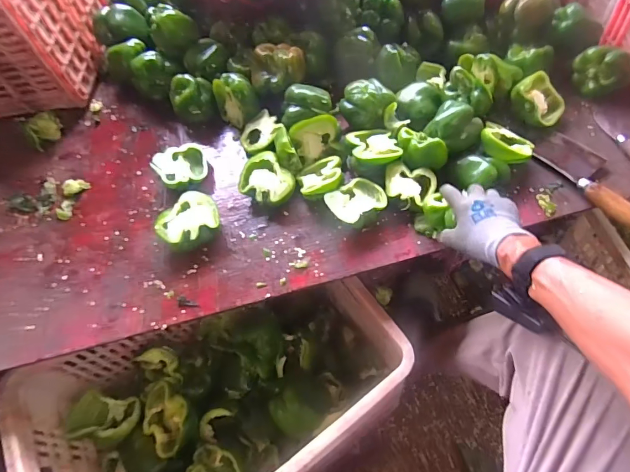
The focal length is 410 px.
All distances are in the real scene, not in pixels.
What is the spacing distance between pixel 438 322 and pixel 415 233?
33.6 centimetres

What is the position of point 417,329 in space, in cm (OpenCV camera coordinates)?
(22.1, 19.6, 87.3)

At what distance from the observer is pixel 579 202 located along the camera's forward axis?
1.996 ft

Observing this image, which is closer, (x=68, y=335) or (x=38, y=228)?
(x=68, y=335)

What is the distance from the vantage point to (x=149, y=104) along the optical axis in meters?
0.858

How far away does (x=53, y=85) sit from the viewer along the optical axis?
33.43 inches

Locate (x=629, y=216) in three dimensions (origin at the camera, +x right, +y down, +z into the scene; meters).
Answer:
(0.465, -0.029, 0.560)

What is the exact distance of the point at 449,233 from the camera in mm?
550

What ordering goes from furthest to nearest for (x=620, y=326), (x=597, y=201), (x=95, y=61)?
1. (x=95, y=61)
2. (x=597, y=201)
3. (x=620, y=326)

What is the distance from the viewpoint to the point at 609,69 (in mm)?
670

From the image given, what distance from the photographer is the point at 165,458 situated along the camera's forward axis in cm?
70.1

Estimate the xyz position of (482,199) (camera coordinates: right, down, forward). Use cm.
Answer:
(23.1, -5.1, 54.2)

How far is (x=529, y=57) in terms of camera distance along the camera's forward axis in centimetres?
70.8

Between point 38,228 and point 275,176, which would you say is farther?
point 38,228

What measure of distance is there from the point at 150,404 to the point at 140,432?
0.049 m

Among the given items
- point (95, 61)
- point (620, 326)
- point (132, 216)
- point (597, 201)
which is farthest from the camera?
point (95, 61)

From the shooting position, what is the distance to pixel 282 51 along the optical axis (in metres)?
0.735

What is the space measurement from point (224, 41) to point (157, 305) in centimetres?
56.0

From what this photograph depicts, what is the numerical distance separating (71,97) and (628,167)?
3.415 feet

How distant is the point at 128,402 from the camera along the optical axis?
76.7 cm

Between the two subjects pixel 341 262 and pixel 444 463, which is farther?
pixel 444 463

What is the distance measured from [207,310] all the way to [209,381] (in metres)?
0.235

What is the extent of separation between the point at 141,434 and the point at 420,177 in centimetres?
62.5
